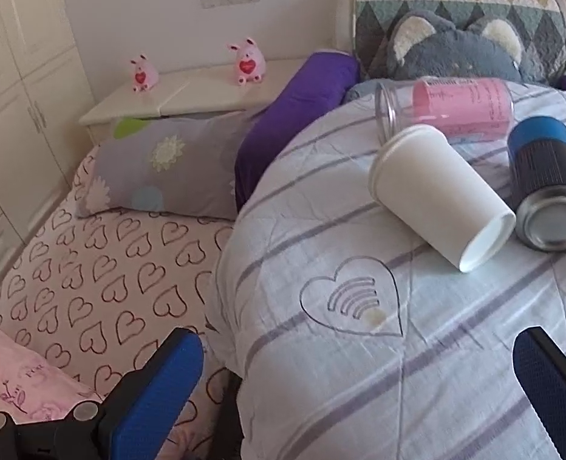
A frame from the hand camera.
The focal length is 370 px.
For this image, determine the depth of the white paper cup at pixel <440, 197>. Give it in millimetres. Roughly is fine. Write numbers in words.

two hundred twenty-four millimetres

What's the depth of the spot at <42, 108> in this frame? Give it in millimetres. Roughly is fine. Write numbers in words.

one thousand five hundred sixteen millimetres

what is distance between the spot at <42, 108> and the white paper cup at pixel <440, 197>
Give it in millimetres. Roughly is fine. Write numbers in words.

one thousand nine hundred thirty-five millimetres

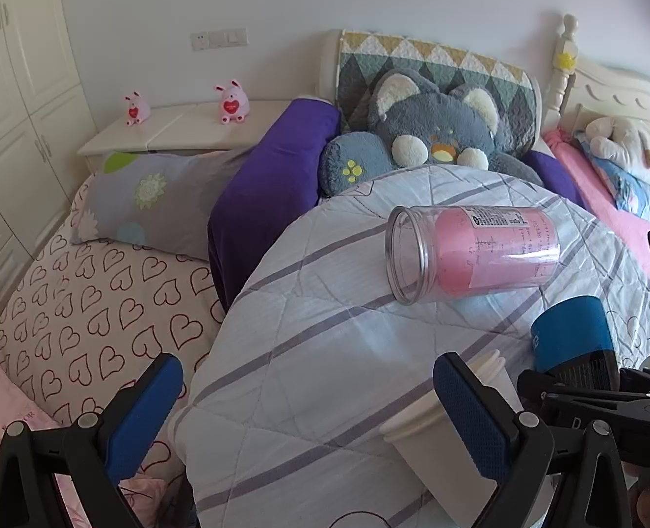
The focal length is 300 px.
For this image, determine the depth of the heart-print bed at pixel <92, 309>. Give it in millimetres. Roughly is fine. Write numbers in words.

six hundred eighty millimetres

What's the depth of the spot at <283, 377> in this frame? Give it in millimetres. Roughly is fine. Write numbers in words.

one hundred seventy-seven millimetres

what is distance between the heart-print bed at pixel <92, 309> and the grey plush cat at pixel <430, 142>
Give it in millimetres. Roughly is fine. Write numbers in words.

one thousand sixty millimetres

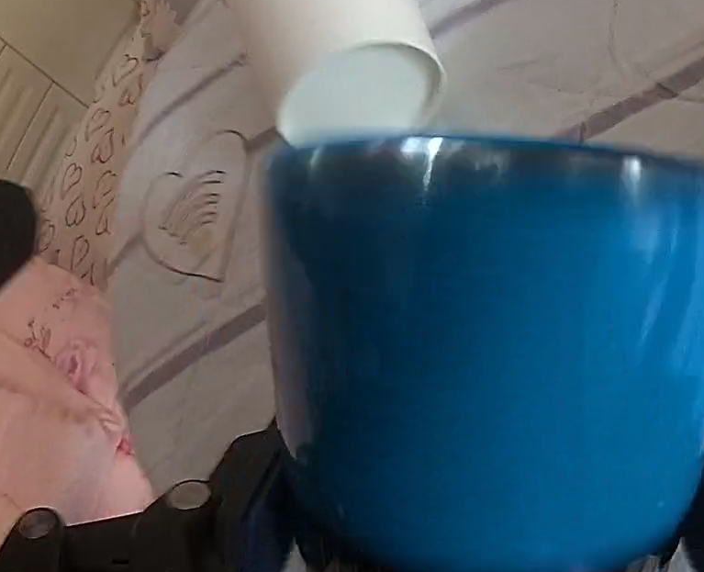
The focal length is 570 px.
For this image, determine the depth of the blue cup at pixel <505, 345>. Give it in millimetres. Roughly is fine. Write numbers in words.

fifty-eight millimetres

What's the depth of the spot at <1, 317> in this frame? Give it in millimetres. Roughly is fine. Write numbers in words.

seven hundred eighty-five millimetres

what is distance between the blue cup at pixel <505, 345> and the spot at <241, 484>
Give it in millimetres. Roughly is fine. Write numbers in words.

fifty millimetres

